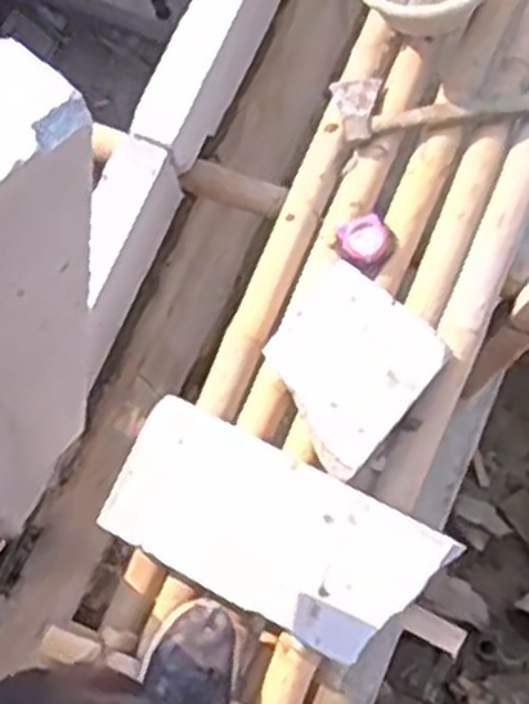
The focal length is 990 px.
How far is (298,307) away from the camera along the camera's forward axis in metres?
1.436

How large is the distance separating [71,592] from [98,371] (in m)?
0.634

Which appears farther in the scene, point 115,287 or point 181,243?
point 181,243

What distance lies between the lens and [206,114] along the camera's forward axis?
1.490 m

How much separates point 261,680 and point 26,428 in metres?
0.622

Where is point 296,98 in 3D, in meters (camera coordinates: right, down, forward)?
(0.067, -0.520, 2.006)

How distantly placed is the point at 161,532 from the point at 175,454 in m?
0.109

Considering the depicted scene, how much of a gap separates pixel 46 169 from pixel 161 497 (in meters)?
0.870

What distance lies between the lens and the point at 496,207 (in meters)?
1.476

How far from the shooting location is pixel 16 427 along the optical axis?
2.863 feet

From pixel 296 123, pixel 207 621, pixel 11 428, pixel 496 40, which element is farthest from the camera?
pixel 296 123

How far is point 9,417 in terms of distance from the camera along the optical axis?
0.836 metres

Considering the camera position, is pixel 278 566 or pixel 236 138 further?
pixel 236 138

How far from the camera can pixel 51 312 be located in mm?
733

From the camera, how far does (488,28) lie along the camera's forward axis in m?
1.550

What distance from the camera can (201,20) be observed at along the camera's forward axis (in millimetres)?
1447

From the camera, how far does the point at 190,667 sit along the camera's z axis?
128.6 cm

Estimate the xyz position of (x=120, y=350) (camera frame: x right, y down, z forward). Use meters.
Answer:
(-0.234, -0.003, 1.597)

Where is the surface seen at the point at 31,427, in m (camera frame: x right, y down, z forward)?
(-0.216, 0.069, 0.911)

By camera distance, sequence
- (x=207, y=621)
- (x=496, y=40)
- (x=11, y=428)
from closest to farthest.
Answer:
(x=11, y=428)
(x=207, y=621)
(x=496, y=40)

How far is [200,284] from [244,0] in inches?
22.10

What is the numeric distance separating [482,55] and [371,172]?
26.1cm
